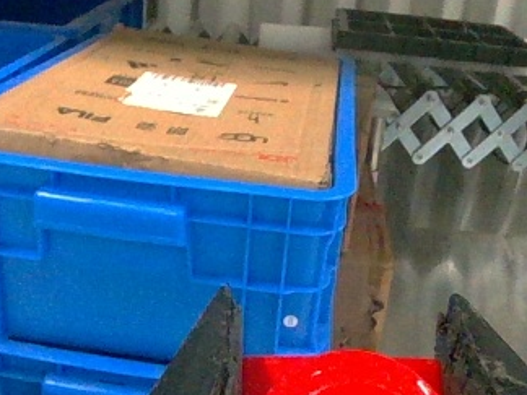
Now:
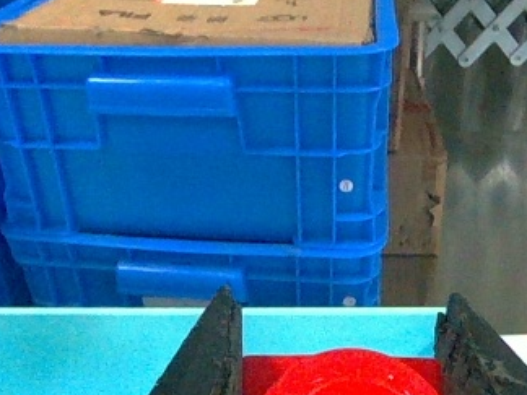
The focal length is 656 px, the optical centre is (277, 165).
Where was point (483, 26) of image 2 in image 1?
[439, 127]
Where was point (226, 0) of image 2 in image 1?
[189, 108]
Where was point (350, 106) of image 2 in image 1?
[302, 246]
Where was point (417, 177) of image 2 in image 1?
[362, 281]
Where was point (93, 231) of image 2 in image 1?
[23, 340]
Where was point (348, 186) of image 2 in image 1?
[293, 321]
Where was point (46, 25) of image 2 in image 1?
[0, 124]
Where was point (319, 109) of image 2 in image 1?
[270, 245]
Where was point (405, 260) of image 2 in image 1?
hidden
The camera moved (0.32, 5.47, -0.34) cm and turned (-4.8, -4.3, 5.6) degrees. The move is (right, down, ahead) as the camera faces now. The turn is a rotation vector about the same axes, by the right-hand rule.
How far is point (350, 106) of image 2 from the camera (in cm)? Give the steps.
Same point in image 1: (302, 246)
Lens distortion: small
With the camera's turn undone = (302, 246) rotated by (4.8, 4.3, -5.6) degrees = (356, 186)
Shift in y = 186 - 106 = 80 px
Pixels from centre = 186 - 165 = 21 px
Depth = (focal length * move down - pixels from centre * move ahead) / shift = (656 * 5.47 - 21 * (-0.34)) / 80 = (3588.32 - (-7.14)) / 80 = 3595.46 / 80 = 44.9 cm
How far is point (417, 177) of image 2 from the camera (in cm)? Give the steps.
Same point in image 1: (362, 281)
Lens distortion: small
With the camera's turn undone = (362, 281) rotated by (4.8, 4.3, -5.6) degrees = (420, 215)
Shift in y = 215 - 177 = 38 px
Pixels from centre = 215 - 165 = 50 px
Depth = (focal length * move down - pixels from centre * move ahead) / shift = (656 * 5.47 - 50 * (-0.34)) / 38 = (3588.32 - (-17)) / 38 = 3605.32 / 38 = 94.9 cm
